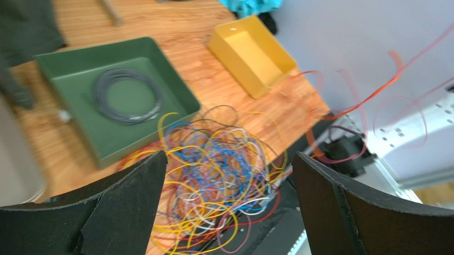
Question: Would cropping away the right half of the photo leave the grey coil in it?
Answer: yes

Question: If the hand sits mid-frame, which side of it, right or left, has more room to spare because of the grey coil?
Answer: right

